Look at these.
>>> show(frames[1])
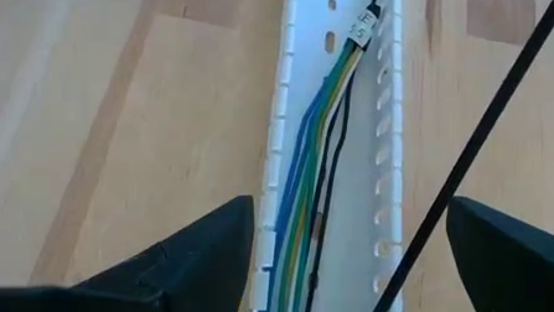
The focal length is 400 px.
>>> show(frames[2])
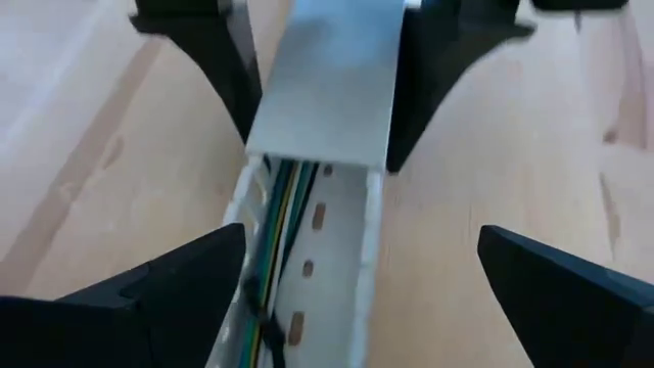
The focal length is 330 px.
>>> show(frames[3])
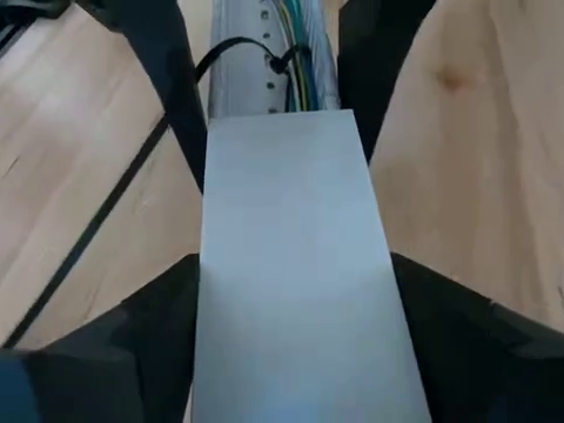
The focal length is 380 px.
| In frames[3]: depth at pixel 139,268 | 16.0 centimeters |
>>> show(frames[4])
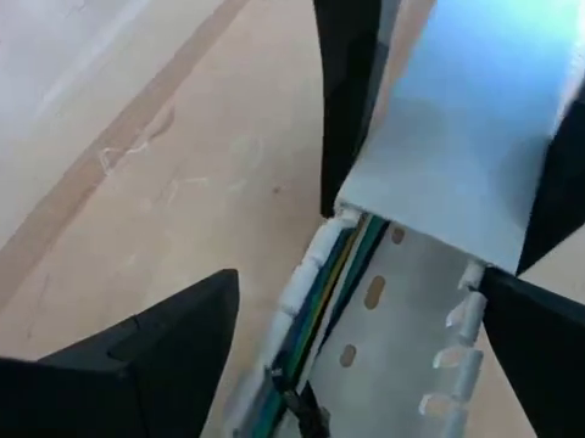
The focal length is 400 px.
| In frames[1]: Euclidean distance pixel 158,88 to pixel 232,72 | 3.9 centimeters |
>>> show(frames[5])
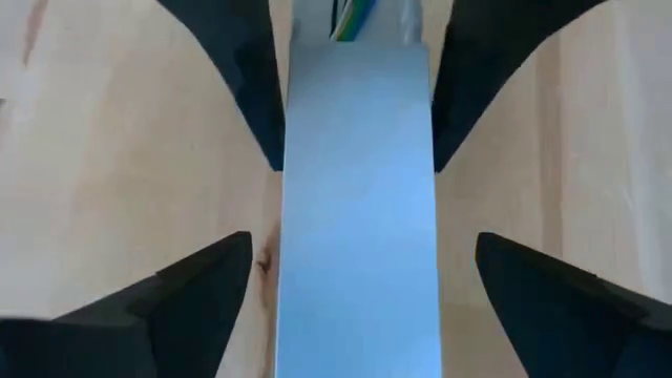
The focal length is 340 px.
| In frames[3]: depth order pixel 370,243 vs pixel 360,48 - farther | Pixel 360,48 |
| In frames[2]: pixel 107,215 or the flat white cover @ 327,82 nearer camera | The flat white cover @ 327,82 |
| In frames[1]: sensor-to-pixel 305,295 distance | 18.2 centimeters |
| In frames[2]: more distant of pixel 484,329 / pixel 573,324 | Pixel 484,329 |
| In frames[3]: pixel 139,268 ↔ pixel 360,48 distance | 12.1 centimeters |
